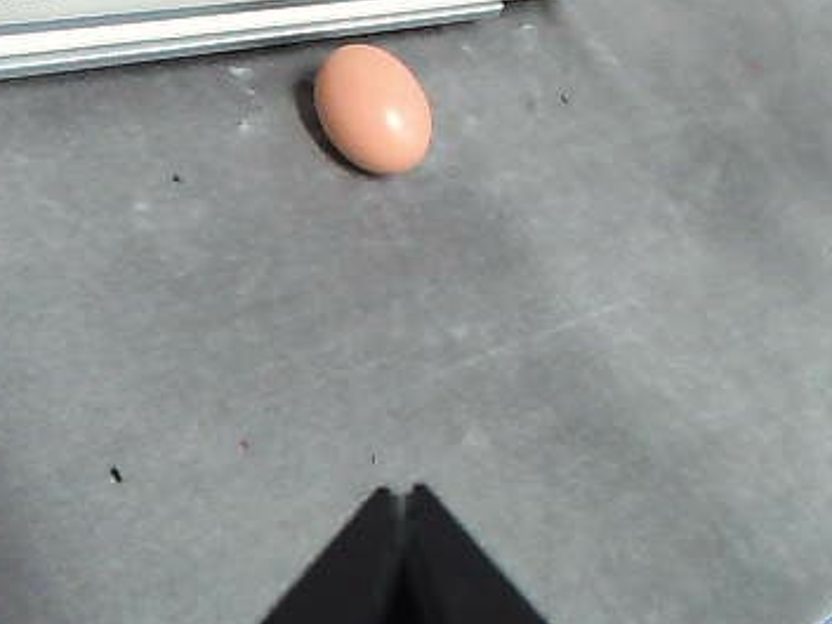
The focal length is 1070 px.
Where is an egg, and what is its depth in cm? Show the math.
Position in the image: (368, 93)
Edge pixels: (372, 48), (372, 173)
Span in the image = 173 - 48 = 125 px
Actual span ≈ 5.1 cm
Distance = focal length × actual span / span in the image = 1070 × 5.1 / 125 = 43.7 cm
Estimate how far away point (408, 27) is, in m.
0.49
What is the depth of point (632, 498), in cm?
41.0
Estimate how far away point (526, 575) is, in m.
0.37
